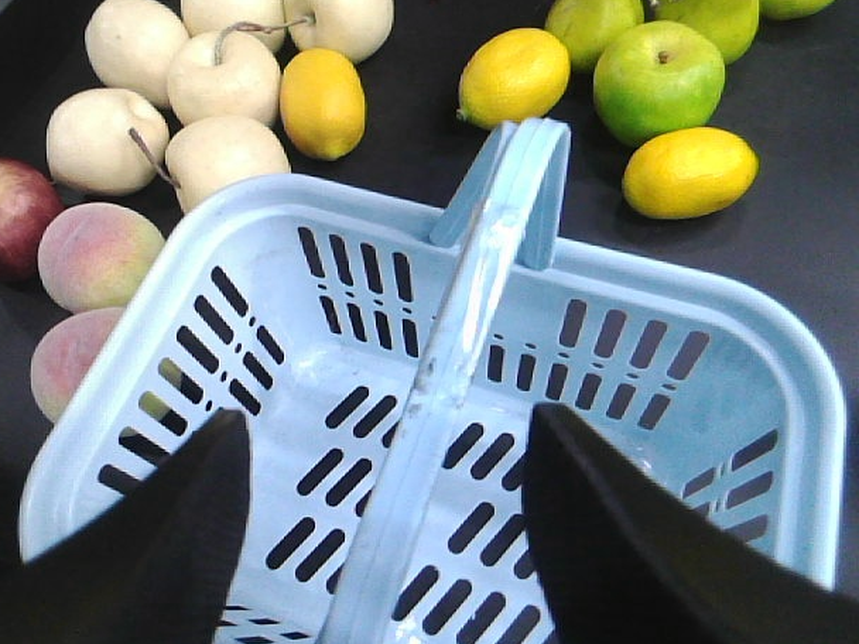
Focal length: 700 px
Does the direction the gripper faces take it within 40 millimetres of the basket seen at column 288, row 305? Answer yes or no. No.
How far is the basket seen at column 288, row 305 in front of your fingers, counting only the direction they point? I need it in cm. Approx. 26.4 centimetres.
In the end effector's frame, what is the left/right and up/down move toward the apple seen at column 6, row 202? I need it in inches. 9.5 inches left, 1.9 inches down.
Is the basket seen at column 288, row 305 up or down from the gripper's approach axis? Down.
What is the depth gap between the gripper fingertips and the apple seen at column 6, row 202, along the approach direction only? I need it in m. Approx. 0.345 metres.
